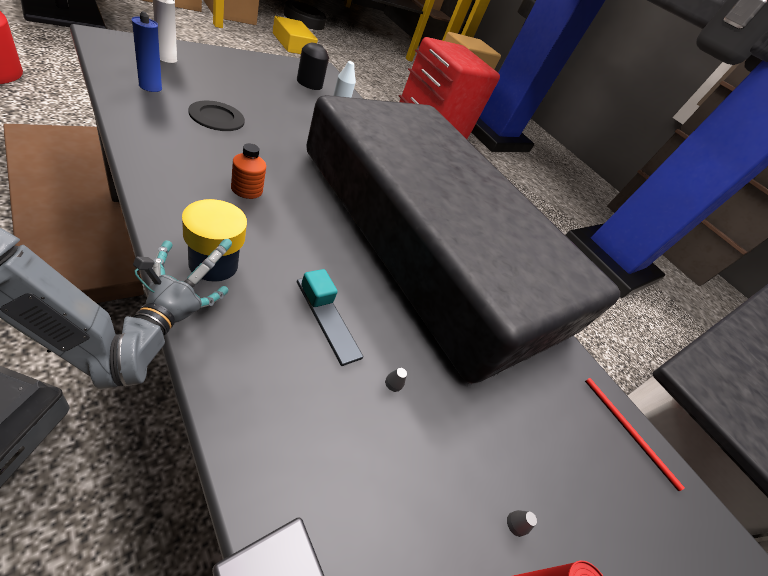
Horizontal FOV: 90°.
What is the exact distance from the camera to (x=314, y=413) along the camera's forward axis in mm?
780

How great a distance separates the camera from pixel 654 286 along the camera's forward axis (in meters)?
3.449

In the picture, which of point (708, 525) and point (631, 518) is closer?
point (631, 518)

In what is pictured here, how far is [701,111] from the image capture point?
349.2cm

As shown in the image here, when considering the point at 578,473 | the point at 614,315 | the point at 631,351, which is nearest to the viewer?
the point at 578,473

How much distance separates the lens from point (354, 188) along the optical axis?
1154mm

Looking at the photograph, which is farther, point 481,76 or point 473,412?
point 481,76

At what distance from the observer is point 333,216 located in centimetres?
120.7

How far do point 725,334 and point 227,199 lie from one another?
177.8cm

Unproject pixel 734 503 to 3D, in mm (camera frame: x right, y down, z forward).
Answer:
(1039, 639, 1146)

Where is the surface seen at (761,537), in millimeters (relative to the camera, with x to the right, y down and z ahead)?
(1067, 705, 1093)

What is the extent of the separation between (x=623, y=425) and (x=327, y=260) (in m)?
0.915

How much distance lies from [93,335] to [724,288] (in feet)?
16.881

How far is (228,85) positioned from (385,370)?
4.293ft

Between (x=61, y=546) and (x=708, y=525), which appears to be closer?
(x=708, y=525)

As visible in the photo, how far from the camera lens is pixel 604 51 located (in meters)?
4.571

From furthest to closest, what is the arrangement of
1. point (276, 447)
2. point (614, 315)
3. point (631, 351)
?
point (614, 315) > point (631, 351) > point (276, 447)

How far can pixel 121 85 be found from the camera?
127.6 centimetres

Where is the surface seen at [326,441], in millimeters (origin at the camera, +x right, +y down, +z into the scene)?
(-112, 298, 752)

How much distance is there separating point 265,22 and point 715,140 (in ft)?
14.747

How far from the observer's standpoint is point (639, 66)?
432.3 cm

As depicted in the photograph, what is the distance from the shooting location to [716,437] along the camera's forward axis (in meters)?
1.083

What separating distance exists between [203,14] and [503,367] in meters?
4.770
